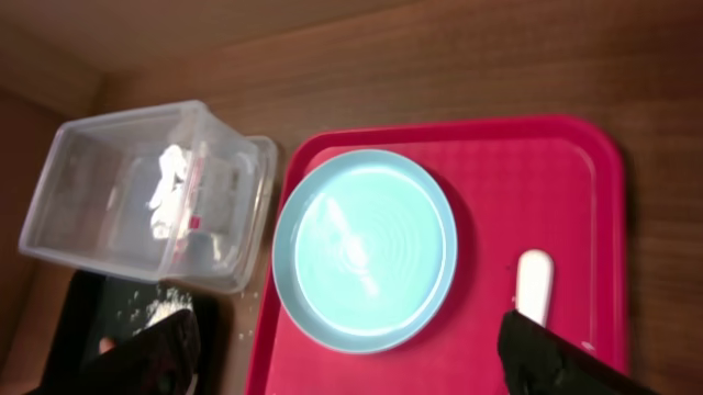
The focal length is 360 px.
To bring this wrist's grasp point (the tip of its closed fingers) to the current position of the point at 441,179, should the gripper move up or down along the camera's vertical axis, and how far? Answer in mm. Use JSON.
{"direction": "up", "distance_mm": 50}

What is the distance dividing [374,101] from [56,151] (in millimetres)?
447

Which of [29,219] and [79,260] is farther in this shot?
[29,219]

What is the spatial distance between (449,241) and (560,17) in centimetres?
22.5

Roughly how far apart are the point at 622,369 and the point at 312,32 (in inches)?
17.87

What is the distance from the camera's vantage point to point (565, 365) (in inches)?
2.61

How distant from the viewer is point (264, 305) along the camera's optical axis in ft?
1.19

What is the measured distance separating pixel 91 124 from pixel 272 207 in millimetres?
280

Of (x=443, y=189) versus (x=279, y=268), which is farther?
(x=279, y=268)

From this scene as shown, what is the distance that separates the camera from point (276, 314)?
0.36m

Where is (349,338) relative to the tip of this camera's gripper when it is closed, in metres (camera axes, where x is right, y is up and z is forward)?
(0.002, -0.092, 0.222)

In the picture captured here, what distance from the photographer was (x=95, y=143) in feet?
1.72

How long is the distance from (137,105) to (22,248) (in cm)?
28.2

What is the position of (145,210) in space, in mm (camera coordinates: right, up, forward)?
(-293, -20, 513)

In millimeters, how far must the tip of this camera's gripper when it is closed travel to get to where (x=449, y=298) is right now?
221

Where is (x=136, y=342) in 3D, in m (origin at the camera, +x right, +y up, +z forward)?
(-0.042, -0.029, 0.071)

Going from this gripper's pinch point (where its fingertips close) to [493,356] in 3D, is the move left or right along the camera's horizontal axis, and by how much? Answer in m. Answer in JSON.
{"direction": "right", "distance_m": 0.110}

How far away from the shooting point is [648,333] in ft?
0.76

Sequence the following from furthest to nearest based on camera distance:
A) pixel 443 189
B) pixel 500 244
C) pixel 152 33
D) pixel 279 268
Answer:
1. pixel 152 33
2. pixel 279 268
3. pixel 443 189
4. pixel 500 244

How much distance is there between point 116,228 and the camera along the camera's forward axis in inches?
21.10

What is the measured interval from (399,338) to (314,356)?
0.303 ft

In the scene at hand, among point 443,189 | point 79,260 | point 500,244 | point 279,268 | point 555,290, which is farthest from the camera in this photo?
point 79,260

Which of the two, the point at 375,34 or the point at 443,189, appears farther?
the point at 375,34

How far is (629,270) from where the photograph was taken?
0.24 m

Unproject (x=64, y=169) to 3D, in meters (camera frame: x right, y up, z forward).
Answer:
(-0.403, 0.038, 0.501)

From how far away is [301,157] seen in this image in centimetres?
39.3

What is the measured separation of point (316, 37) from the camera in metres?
0.45
